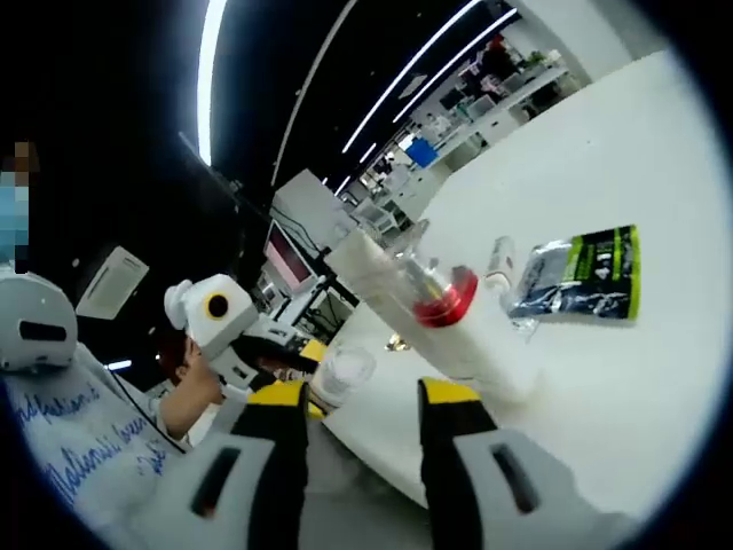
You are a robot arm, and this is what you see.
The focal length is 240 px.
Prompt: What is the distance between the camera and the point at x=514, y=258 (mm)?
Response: I'd estimate 283 millimetres.

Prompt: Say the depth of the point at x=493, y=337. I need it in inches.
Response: Somewhere near 4.9 inches.

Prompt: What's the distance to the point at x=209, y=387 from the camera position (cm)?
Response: Maybe 24.5 centimetres.

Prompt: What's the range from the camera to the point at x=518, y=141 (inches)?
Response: Approximately 24.4 inches.

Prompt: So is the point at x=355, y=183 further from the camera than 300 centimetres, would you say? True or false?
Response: True

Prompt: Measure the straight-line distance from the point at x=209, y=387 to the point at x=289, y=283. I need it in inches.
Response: Approximately 29.0 inches.

